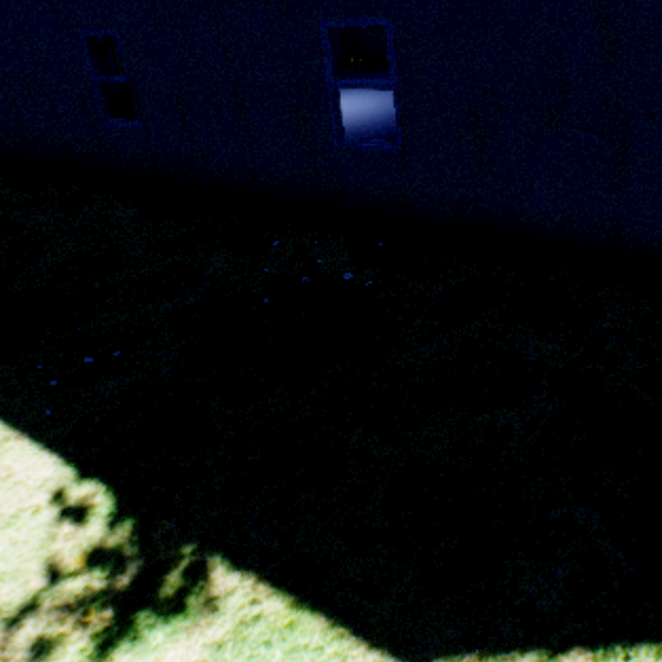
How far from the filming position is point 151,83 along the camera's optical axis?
10.1m

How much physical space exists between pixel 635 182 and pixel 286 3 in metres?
4.60

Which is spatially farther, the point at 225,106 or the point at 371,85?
the point at 225,106

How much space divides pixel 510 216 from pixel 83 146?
27.1ft

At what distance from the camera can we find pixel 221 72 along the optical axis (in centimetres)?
914

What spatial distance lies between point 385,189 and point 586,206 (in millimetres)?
2514

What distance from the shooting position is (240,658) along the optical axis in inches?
155

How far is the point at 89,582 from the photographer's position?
449 centimetres

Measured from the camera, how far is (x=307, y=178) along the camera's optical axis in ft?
30.1

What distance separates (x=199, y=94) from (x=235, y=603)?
7.54 m

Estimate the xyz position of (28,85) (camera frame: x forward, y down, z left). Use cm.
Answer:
(1221, -469, 569)

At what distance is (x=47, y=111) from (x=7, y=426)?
8.36 metres

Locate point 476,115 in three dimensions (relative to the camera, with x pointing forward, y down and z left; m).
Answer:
(7.20, -2.42, -1.61)

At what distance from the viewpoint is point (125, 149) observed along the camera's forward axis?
447 inches

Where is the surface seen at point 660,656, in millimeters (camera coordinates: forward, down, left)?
(3660, 1595, -1661)

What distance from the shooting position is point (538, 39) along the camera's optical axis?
6393 millimetres

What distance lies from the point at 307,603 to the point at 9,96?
1231 centimetres

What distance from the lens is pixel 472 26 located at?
22.0 feet

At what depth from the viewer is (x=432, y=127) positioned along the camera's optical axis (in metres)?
7.61
